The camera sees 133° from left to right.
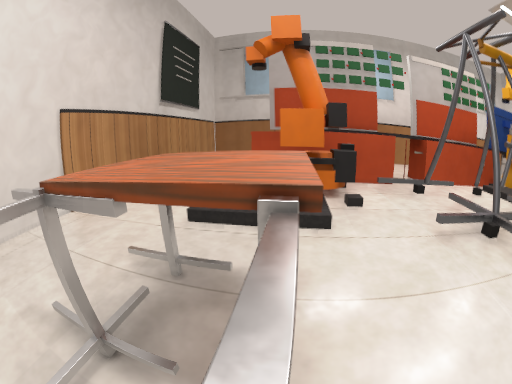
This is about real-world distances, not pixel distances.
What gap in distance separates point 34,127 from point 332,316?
3.13m

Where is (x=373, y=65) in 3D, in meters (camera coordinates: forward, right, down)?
(3.581, 2.428, -2.614)

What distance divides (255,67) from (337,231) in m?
2.24

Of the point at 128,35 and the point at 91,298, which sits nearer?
the point at 91,298

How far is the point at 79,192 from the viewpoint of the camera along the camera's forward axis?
0.35 m

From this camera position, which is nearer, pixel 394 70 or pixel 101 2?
pixel 101 2

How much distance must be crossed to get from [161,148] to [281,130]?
283.4cm

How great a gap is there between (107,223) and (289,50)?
9.437 ft

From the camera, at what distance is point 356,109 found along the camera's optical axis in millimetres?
3915

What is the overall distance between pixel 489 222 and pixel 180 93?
574.5 centimetres

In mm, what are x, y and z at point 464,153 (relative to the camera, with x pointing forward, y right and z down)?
(2967, 4188, -773)

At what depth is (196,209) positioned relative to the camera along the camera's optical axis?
1887 millimetres

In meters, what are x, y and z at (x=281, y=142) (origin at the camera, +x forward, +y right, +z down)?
(2.357, 0.279, -0.541)

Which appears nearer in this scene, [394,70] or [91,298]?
[91,298]

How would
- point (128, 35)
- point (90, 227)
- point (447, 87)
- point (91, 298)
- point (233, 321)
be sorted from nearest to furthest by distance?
point (233, 321) < point (91, 298) < point (90, 227) < point (128, 35) < point (447, 87)

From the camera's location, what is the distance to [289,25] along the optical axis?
6.848 ft

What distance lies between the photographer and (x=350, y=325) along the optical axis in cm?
73.7

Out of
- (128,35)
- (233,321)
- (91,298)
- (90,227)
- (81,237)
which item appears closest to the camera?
(233,321)

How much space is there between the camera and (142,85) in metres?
3.33

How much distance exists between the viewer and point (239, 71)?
21.175ft

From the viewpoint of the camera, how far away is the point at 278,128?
4336 mm

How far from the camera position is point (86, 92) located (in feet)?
7.09

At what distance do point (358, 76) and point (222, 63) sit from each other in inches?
183.49
